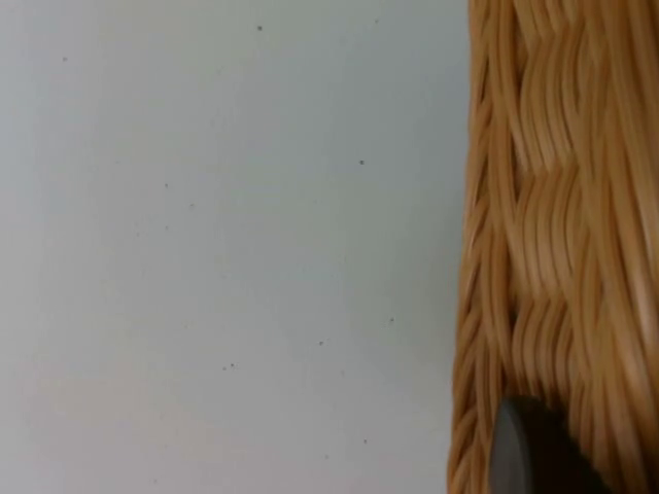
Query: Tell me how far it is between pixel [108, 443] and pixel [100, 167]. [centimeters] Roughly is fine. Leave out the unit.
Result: 8
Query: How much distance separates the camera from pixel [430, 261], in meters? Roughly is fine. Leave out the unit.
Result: 0.23
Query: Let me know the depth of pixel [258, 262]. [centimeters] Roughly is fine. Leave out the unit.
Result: 21
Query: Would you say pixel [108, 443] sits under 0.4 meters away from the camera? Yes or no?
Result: Yes.
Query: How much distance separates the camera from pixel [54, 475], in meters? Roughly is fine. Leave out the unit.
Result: 0.19
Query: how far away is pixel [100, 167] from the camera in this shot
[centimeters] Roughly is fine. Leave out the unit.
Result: 19
